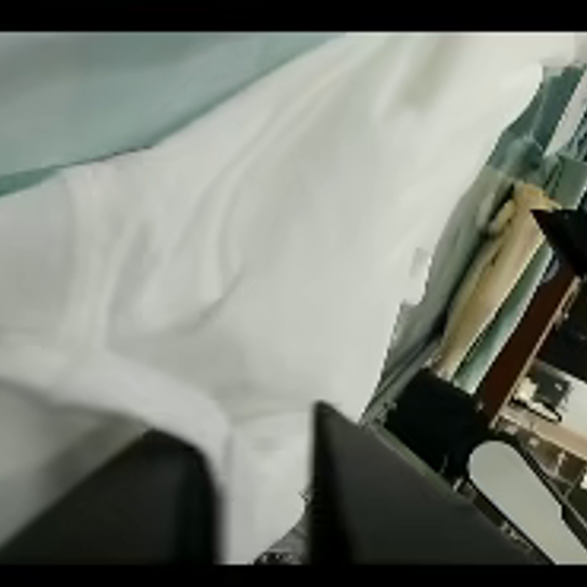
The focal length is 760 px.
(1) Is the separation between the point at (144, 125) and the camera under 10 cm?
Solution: nope
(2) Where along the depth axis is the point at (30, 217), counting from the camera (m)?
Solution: 0.181 m
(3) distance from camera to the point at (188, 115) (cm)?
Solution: 21.8 cm
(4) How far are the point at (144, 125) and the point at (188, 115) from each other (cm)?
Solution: 1.9 cm
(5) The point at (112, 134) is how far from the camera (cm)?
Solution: 19.3 cm
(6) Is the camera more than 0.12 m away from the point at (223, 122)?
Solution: yep
